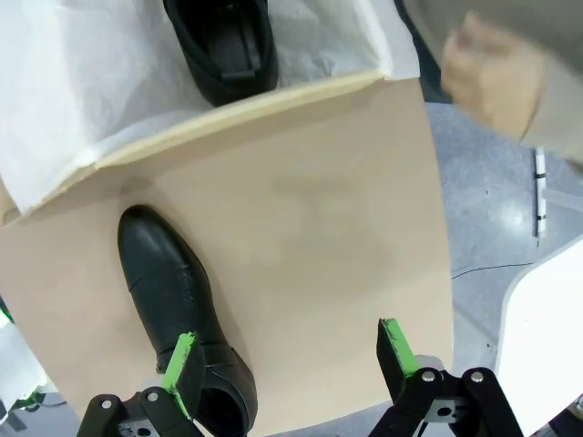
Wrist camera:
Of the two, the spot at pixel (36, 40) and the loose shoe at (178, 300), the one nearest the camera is the spot at pixel (36, 40).
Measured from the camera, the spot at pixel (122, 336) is 36.4 centimeters away.
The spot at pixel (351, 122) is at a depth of 32.1 centimeters.
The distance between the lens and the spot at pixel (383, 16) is 19.8 centimeters.
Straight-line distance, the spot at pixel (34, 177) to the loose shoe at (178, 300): 17.5 centimeters.
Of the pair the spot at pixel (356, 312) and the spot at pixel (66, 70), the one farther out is the spot at pixel (356, 312).
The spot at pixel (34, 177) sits 22.0 centimeters from the camera.
